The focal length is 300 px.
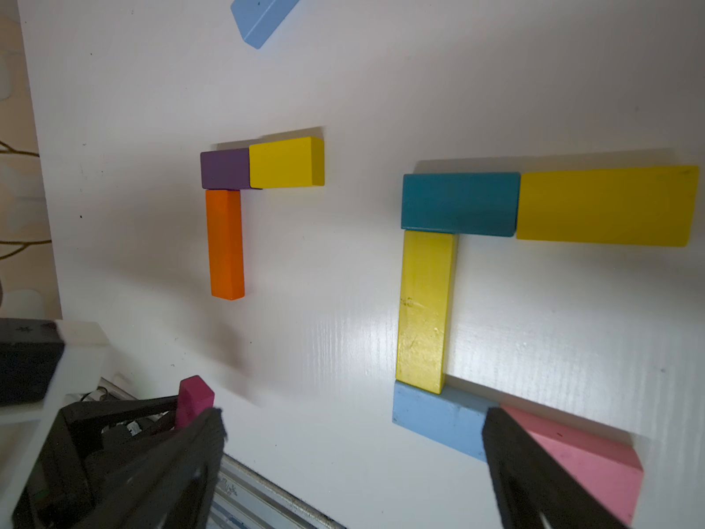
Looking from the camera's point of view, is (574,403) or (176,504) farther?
(574,403)

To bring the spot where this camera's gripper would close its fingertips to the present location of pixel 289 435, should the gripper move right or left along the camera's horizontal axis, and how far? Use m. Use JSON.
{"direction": "left", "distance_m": 0.054}

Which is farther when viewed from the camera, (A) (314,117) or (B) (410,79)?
(A) (314,117)

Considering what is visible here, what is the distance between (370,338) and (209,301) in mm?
170

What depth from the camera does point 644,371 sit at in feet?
0.462

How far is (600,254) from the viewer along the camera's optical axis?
0.143 m

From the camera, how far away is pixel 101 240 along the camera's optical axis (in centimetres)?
37.5

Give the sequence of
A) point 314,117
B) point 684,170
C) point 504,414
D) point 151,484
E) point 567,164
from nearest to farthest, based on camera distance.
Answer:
point 151,484, point 504,414, point 684,170, point 567,164, point 314,117

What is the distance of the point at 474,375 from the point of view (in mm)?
177

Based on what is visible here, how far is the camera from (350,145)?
0.638 feet

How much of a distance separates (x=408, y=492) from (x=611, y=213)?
0.654 ft

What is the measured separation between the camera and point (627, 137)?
0.437 feet

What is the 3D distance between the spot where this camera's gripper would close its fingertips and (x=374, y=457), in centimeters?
14.8

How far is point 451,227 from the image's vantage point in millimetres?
159

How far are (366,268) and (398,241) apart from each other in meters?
0.028

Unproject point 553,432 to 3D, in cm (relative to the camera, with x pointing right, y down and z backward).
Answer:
(10.3, 8.0, -15.4)

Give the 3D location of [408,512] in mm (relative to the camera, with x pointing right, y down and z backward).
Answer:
(39, 162, -210)

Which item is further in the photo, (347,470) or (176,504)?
(347,470)

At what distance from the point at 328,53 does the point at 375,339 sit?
0.181m

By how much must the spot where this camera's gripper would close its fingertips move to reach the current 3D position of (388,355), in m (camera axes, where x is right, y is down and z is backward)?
(0.025, 0.007, -0.105)

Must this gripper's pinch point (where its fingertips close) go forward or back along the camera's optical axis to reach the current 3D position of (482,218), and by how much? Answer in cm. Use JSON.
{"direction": "forward", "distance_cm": 5.6}

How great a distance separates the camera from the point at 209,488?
89mm

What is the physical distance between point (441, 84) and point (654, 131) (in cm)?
9.7

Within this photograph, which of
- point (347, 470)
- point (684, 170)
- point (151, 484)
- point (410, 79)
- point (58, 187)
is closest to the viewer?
point (151, 484)

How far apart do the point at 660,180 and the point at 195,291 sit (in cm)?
33.4

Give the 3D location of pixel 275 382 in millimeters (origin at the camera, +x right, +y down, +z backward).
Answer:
(-67, 95, -256)

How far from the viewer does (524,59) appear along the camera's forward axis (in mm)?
146
